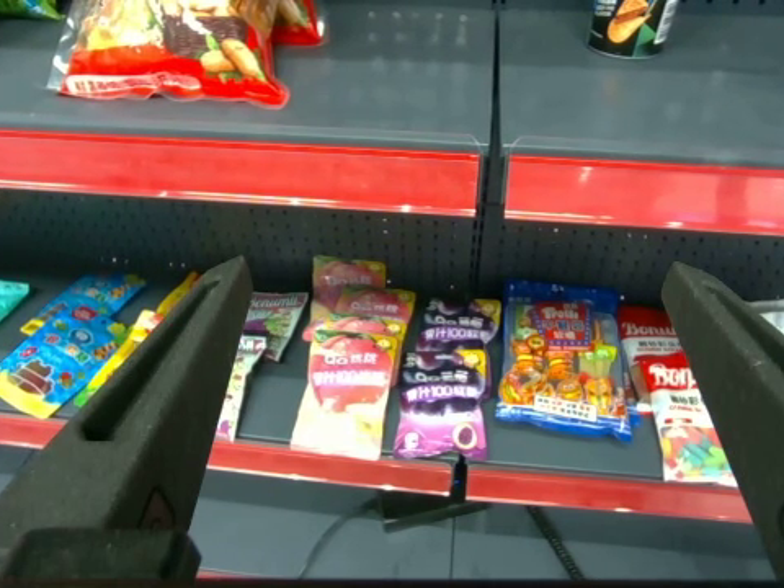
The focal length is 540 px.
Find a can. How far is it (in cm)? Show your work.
Location: (629, 31)
Endpoints: (590, 29), (668, 29)
Size in the image = 668 - 590 = 78 px
Physical size ~ 6.1 cm
Depth = focal length * physical size / size in the image = 540 * 6.1 / 78 = 42.2 cm
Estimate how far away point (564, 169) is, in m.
0.336
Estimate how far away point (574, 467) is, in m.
0.621
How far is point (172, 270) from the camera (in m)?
0.856
